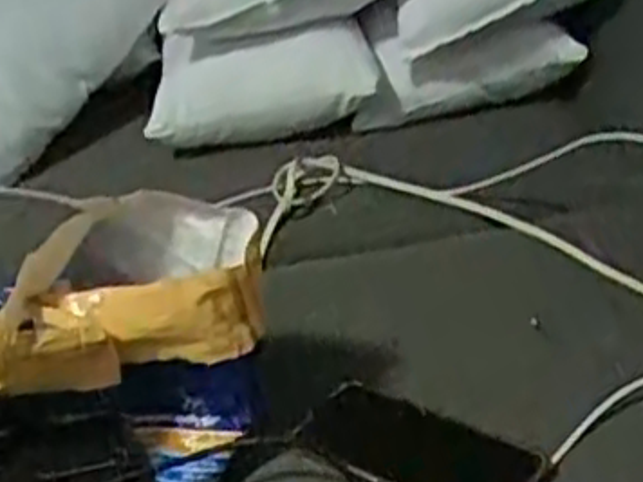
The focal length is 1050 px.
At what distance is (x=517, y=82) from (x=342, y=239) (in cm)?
30.2

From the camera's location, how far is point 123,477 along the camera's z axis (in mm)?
690

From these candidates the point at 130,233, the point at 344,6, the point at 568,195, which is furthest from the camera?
the point at 344,6

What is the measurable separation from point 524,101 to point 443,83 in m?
0.10

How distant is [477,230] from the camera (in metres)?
0.98

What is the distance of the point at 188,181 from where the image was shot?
1.18 metres

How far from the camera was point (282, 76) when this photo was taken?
3.623ft

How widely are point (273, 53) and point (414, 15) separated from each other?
15.4 centimetres

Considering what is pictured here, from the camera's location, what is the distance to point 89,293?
700 mm

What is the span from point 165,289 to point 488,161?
2.005ft

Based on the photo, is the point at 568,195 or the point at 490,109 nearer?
the point at 568,195

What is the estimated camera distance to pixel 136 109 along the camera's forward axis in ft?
4.24

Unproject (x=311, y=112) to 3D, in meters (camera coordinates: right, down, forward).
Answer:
(-0.011, -0.138, 1.130)

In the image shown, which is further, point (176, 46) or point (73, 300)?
point (176, 46)

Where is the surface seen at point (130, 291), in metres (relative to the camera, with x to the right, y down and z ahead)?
(-0.122, 0.032, 0.670)

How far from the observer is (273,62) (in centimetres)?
110.2

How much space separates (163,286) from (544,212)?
1.492 feet

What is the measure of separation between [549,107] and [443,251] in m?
0.29

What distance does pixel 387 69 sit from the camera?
114.2cm

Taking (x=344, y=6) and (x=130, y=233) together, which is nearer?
(x=130, y=233)

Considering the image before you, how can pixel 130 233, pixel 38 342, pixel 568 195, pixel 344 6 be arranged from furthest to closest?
pixel 344 6, pixel 568 195, pixel 130 233, pixel 38 342

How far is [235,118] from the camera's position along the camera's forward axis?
113.1cm

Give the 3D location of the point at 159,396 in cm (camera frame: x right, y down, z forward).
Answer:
(-11.1, 10.6, 71.7)
